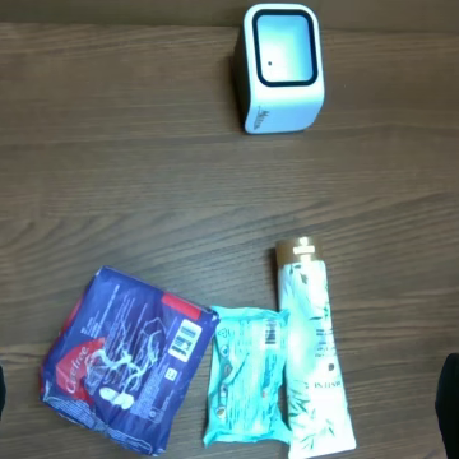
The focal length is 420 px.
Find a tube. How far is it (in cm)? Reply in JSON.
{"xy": [315, 388], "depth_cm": 39.1}
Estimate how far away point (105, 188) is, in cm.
45.2
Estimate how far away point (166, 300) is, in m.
0.370
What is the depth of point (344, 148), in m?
0.523
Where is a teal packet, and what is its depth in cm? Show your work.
Pixel: (253, 327)
Endpoints: (211, 376), (282, 376)
Size in pixels = 282 - 211 = 71 px
Physical size ≈ 6.9 cm
Distance = focal length × physical size / size in pixels = 420 × 6.9 / 71 = 40.8 cm
